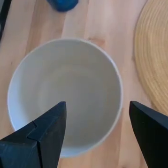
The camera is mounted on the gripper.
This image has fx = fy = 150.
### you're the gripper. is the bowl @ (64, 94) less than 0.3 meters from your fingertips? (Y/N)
Y

